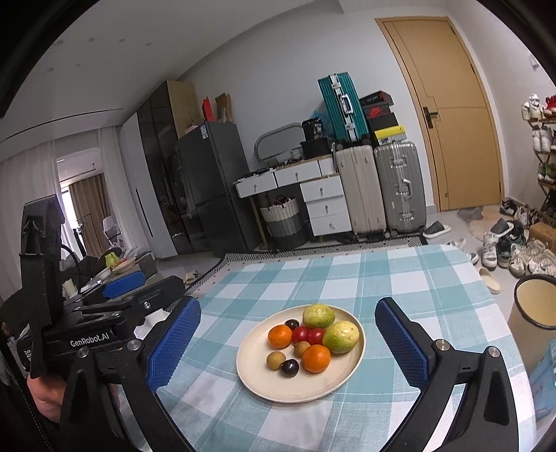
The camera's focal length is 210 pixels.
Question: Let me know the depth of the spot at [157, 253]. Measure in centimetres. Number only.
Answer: 326.9

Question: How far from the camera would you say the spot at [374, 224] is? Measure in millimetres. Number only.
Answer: 2037

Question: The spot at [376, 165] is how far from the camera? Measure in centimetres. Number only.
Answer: 180.1

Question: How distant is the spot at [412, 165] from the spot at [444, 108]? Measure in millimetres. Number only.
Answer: 1076

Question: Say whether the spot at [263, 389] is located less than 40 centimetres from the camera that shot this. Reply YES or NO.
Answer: YES.

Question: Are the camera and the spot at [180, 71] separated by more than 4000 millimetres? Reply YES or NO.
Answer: NO.

